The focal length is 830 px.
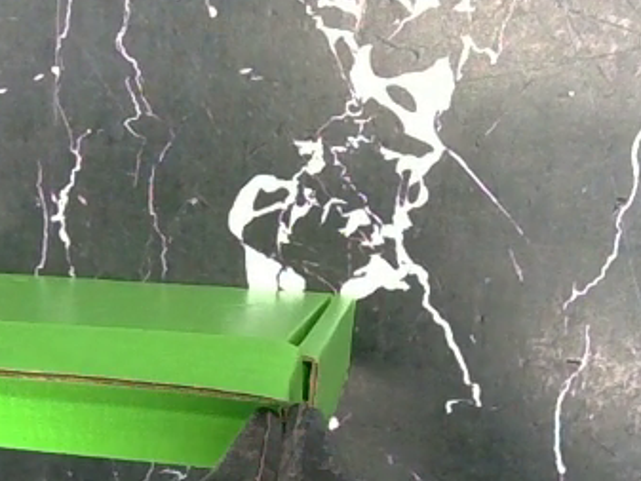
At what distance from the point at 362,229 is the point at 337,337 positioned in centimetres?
4.2

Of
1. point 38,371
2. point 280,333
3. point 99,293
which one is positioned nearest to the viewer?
point 38,371

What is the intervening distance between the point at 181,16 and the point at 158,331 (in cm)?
10.1

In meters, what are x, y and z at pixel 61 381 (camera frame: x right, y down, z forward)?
(-0.047, 0.026, 0.147)

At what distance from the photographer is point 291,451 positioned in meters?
0.115

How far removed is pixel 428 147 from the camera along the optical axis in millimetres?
227

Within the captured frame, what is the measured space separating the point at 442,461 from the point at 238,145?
4.27 inches

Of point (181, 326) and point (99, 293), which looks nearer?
point (181, 326)

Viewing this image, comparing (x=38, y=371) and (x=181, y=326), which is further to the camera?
(x=181, y=326)

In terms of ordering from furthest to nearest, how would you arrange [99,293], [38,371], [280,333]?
[99,293]
[280,333]
[38,371]

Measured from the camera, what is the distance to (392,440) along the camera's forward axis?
239mm

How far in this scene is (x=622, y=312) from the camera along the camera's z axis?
8.90 inches

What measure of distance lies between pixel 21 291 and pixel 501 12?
14.5 cm

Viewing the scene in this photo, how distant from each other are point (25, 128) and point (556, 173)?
0.149 metres

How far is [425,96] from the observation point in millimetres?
225

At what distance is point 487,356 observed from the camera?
23.2 centimetres

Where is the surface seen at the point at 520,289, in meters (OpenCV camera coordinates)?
(0.055, 0.014, 0.229)

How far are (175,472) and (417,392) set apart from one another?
79 mm

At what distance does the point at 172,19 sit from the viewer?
0.231 meters

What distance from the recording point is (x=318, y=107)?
229mm

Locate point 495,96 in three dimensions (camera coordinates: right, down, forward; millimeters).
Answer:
(46, -38, 223)

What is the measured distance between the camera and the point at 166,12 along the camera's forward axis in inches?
9.10
